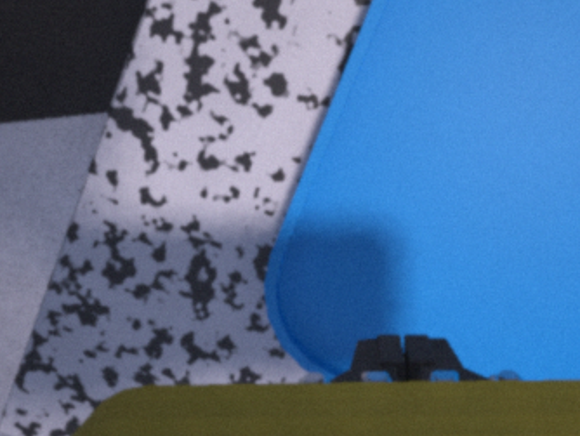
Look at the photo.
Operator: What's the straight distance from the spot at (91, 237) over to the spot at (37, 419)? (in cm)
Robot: 10.6 centimeters
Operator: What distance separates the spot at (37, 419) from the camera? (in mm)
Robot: 292 millimeters
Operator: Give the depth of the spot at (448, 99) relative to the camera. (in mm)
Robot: 224 millimeters
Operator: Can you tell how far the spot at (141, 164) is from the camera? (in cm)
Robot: 25.3 centimeters
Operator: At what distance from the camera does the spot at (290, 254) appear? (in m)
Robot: 0.249 meters
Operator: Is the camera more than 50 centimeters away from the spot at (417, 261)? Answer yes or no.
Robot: No
